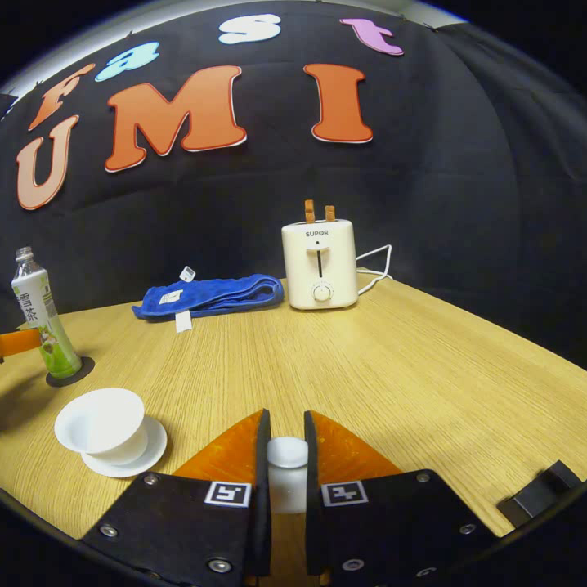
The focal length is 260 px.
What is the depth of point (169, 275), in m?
0.65
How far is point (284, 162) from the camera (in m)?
0.57
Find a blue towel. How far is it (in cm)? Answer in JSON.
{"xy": [221, 295], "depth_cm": 52.3}
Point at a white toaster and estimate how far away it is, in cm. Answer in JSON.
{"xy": [315, 242], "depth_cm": 42.4}
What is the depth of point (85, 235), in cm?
56.6
